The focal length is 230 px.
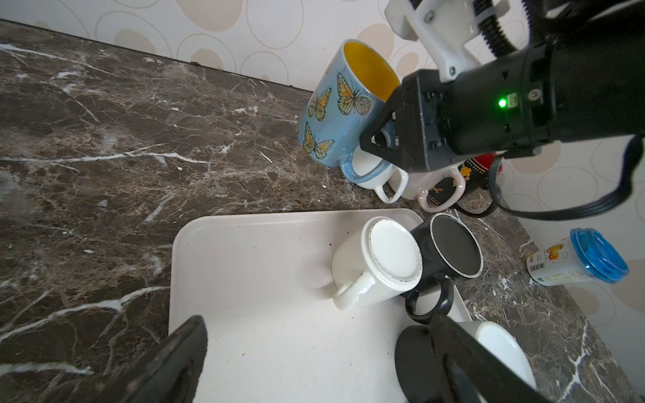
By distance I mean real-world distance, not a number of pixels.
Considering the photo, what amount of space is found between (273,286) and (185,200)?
0.476 ft

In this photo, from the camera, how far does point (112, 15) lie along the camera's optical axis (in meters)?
0.354

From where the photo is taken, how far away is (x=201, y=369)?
90 mm

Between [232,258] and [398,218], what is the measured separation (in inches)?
11.00

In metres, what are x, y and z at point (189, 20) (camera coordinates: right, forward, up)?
(-0.223, 0.384, 0.290)

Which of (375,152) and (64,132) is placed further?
(64,132)

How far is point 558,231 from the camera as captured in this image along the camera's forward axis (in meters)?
0.564

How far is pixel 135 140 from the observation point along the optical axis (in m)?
0.288

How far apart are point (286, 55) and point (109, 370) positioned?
515 millimetres

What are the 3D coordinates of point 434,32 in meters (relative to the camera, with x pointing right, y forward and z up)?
(0.087, 0.170, 0.120)

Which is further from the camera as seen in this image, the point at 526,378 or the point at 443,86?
the point at 526,378

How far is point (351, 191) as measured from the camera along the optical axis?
394mm

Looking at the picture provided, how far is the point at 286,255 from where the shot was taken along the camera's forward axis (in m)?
0.285

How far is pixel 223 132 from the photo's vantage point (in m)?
0.351

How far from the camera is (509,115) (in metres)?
0.132

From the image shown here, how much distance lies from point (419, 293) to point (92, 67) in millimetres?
538

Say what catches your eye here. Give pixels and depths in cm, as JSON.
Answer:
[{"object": "blue butterfly-print mug", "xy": [335, 112], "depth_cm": 23.7}]

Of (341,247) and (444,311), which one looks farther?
(341,247)
